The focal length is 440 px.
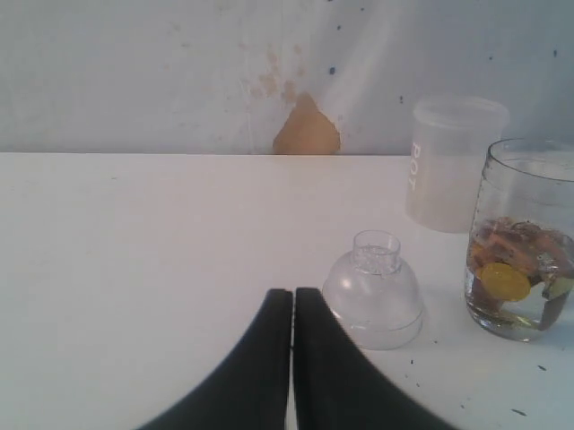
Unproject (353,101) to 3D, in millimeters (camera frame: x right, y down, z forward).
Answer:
(110, -151, 712)

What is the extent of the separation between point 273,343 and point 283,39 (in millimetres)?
634

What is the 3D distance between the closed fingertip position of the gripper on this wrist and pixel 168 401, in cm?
25.1

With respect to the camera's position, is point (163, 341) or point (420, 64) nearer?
point (163, 341)

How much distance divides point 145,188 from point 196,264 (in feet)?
0.686

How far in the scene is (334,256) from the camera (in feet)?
1.597

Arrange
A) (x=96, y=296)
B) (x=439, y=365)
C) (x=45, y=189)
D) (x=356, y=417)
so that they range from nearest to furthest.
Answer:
(x=356, y=417) < (x=439, y=365) < (x=96, y=296) < (x=45, y=189)

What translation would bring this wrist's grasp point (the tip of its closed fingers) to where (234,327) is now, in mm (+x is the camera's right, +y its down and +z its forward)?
(-47, 84, 270)

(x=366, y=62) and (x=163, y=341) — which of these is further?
(x=366, y=62)

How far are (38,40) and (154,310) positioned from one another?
48.3 cm

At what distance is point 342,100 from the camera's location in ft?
2.333

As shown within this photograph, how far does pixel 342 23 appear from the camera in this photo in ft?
2.147

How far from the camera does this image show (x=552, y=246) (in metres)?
0.337

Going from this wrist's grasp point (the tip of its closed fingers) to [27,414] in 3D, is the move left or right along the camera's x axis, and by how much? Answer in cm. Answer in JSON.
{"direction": "left", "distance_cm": 18.3}

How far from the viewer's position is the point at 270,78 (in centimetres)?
69.2

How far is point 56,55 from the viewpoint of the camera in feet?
2.195

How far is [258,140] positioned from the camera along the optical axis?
0.742 m

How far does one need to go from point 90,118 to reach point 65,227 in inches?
9.80

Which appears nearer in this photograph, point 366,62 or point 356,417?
point 356,417

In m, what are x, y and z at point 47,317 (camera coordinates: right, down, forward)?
(-0.214, 0.109, 0.400)

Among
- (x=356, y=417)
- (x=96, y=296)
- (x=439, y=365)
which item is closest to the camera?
(x=356, y=417)

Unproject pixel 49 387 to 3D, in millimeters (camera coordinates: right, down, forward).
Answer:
(-176, 144, 334)

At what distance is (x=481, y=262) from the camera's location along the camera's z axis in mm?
371

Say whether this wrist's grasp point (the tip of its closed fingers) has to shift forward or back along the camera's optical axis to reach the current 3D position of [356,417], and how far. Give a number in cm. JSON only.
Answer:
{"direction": "back", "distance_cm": 5.7}

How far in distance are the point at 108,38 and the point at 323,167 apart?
37.5 cm

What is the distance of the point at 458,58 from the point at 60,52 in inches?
23.66

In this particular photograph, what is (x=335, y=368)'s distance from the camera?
77 millimetres
